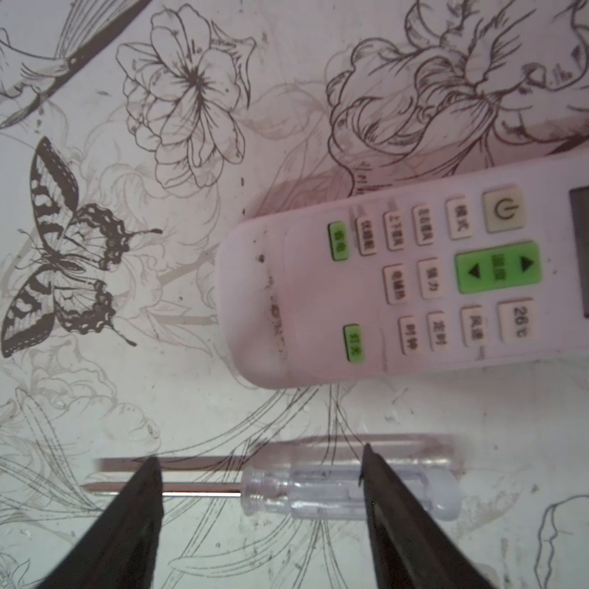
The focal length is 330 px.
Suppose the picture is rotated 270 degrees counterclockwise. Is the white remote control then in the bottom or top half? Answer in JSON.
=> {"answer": "bottom"}
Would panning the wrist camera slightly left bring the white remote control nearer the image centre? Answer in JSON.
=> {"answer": "no"}
